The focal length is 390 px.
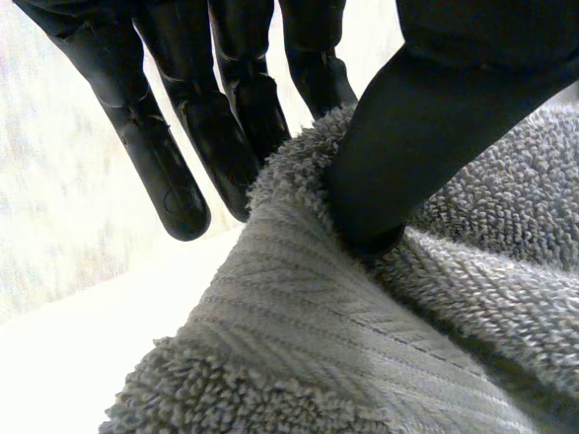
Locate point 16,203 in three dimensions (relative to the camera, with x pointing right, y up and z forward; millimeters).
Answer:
(-431, 21, 616)

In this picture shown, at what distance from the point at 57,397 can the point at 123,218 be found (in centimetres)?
32.4

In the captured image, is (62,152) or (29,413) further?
(62,152)

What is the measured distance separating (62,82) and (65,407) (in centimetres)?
47.5

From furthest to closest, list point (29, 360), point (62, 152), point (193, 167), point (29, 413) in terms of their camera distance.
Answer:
point (193, 167)
point (62, 152)
point (29, 360)
point (29, 413)

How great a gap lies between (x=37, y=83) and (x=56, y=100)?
32 mm

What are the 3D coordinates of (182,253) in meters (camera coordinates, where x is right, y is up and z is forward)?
(-0.204, -0.071, 0.745)

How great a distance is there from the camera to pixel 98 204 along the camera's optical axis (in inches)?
26.25

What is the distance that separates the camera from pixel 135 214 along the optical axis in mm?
696

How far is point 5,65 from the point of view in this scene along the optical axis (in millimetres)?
579

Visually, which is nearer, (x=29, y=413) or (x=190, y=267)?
(x=29, y=413)

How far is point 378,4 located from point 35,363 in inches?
35.25

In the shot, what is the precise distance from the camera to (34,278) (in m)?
0.65

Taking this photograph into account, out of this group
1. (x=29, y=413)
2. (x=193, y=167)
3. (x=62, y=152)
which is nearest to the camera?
(x=29, y=413)

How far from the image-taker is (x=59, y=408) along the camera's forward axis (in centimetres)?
41.7

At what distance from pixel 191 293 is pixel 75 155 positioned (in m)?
0.30

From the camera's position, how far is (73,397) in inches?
16.91

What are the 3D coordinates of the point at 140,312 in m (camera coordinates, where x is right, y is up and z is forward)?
(-0.224, -0.143, 0.582)

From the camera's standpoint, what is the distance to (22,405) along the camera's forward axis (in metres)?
0.44

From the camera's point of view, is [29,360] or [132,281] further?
[132,281]

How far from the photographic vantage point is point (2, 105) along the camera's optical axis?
23.07 inches

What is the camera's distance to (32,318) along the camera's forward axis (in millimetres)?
652

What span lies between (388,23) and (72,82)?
0.64 metres
